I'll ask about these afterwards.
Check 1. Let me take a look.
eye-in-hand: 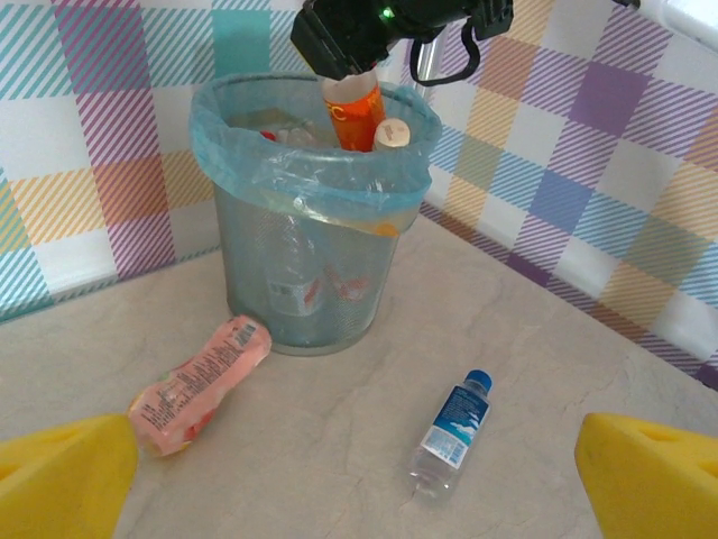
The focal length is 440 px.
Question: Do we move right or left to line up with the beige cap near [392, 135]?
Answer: right

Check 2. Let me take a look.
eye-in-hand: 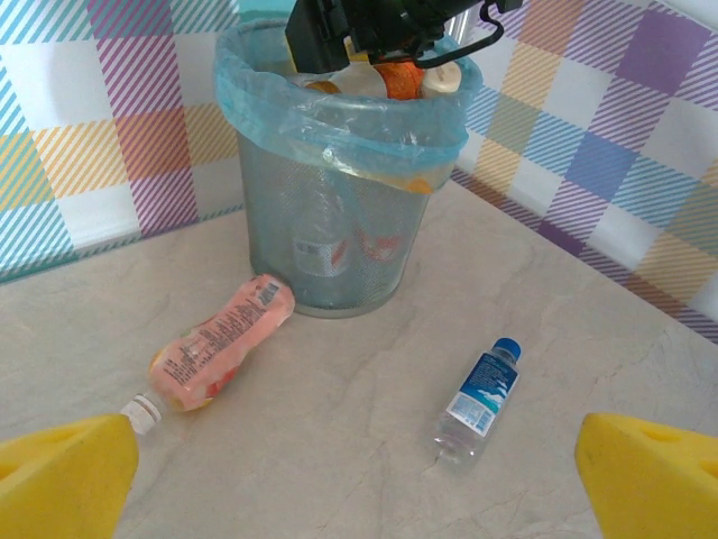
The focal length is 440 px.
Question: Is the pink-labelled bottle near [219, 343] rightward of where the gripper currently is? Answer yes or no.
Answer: no

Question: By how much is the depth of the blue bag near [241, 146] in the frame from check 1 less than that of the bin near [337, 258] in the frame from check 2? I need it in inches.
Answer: 4.5 in

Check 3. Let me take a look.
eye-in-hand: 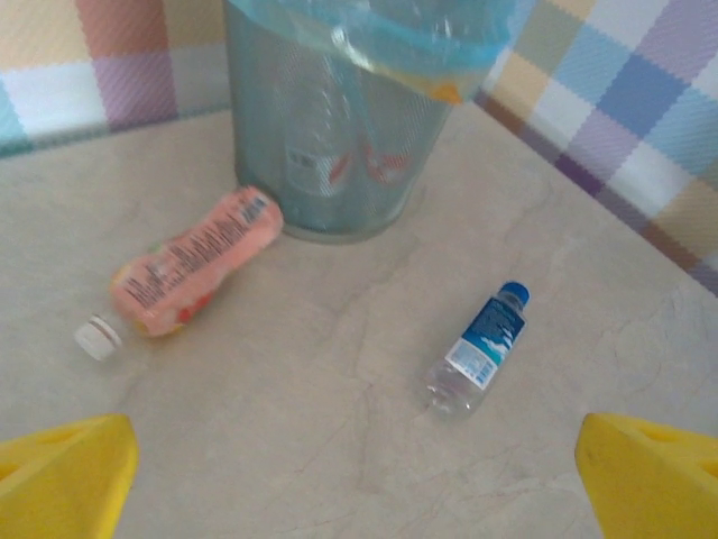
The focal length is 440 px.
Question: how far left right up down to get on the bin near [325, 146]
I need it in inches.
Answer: left 0.9 in, up 0.0 in

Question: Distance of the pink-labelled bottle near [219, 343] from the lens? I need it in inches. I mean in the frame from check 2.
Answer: 16.9 in

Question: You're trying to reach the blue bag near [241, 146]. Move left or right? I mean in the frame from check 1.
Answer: left

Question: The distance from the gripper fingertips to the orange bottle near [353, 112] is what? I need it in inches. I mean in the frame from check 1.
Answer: 14.7 in

